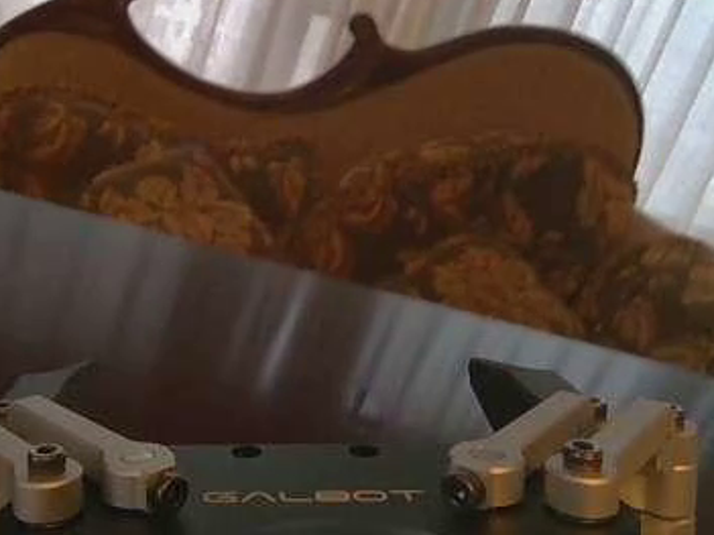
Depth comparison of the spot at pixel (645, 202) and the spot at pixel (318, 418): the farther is the spot at pixel (645, 202).
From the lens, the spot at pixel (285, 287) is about 2.2 feet away.
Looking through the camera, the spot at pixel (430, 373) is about 2.1 feet away.
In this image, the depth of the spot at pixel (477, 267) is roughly 5.6 feet.
